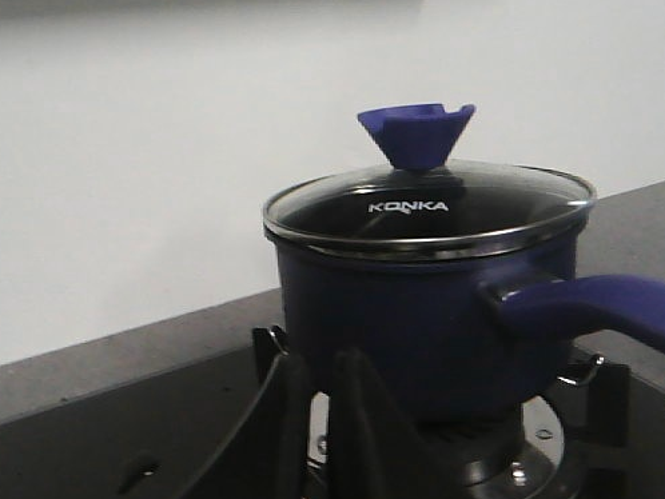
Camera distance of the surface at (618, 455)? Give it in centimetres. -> About 37 centimetres
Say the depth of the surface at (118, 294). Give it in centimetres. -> About 57 centimetres
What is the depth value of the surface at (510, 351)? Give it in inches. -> About 12 inches
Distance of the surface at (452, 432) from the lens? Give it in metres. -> About 0.34 metres
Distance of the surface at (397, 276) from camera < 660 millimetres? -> Yes
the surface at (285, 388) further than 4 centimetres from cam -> Yes
